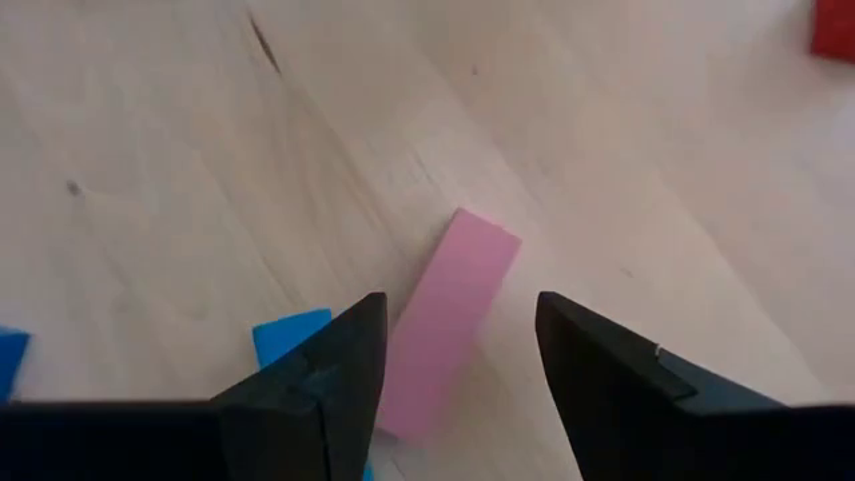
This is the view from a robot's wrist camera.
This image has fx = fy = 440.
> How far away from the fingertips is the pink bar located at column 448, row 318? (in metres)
I estimate 0.036 metres.
